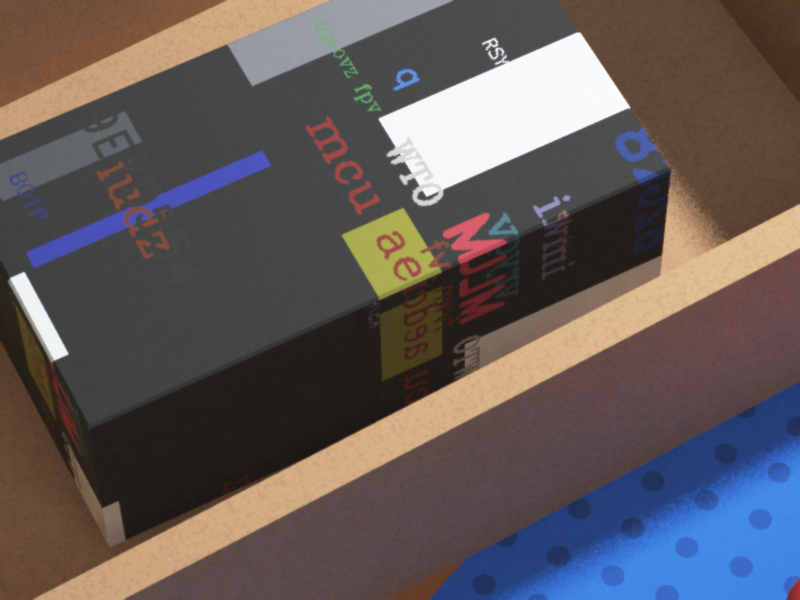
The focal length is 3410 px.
The surface at 595,387 is at a depth of 0.858 m.
The range from the camera to the surface at 81,554 is 0.896 m.
The distance between the lens and the surface at 730,141 is 0.961 m.
From where the picture was taken, the surface at 61,274 is about 0.864 m away.
The camera is separated from the surface at 749,141 by 0.961 m.
The depth at the surface at 92,345 is 0.853 m.
The image puts the surface at 459,561 at a depth of 0.897 m.
